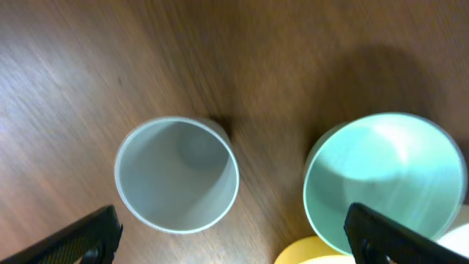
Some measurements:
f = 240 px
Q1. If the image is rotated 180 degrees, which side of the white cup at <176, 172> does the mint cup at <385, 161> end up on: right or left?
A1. Left.

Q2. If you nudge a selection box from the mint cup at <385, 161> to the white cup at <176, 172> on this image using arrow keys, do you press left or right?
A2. Left.

